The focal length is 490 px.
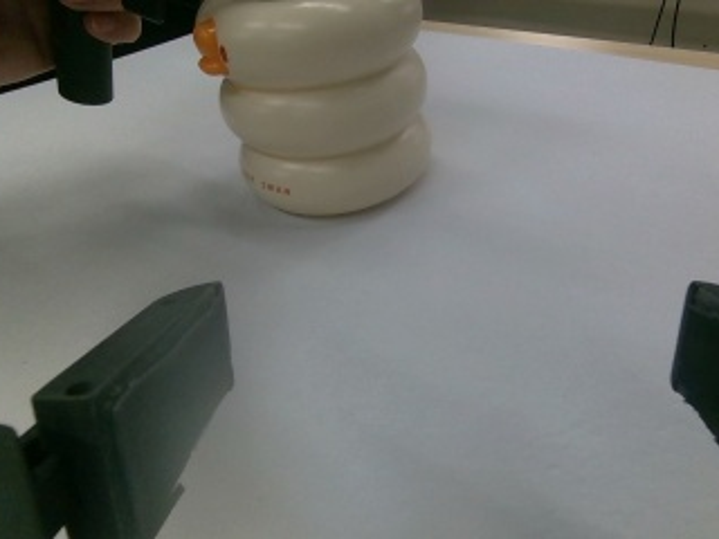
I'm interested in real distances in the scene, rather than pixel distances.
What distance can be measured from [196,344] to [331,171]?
159mm

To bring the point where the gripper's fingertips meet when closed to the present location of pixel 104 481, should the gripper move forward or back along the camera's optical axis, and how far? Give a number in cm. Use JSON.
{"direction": "back", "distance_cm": 5.0}

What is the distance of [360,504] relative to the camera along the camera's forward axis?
0.14 metres

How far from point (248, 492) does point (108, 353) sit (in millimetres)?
94

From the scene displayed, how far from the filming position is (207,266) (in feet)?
0.77

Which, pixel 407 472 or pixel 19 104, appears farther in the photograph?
pixel 19 104

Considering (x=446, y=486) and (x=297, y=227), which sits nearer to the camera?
(x=446, y=486)

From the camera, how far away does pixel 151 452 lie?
2.65 inches

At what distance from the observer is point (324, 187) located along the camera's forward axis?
0.23 meters

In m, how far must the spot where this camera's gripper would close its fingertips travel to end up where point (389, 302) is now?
0.09

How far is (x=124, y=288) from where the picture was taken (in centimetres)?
23.1

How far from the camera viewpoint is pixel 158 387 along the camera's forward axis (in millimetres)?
69

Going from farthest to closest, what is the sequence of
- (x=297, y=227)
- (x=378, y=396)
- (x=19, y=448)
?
1. (x=297, y=227)
2. (x=378, y=396)
3. (x=19, y=448)

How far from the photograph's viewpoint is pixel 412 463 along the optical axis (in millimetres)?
144

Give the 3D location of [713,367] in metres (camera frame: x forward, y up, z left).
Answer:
(0.071, -0.015, -0.056)

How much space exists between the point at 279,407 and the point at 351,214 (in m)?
0.11

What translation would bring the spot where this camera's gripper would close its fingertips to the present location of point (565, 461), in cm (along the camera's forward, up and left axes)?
(2.4, -4.9, -3.9)

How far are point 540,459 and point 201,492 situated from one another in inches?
3.95

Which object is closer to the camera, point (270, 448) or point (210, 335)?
point (210, 335)

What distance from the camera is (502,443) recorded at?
0.14m

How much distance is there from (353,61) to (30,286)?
183mm

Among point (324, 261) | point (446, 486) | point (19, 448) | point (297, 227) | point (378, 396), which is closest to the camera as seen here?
point (19, 448)

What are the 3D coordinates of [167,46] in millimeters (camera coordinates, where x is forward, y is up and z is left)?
(551, 244, 208)

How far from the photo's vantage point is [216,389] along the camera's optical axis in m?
0.09

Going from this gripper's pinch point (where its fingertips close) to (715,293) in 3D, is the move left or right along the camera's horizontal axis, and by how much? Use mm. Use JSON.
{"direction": "right", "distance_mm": 36}

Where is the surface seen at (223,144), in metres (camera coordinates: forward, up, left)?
(0.334, 0.083, 0.089)

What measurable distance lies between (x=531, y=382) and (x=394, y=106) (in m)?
0.13
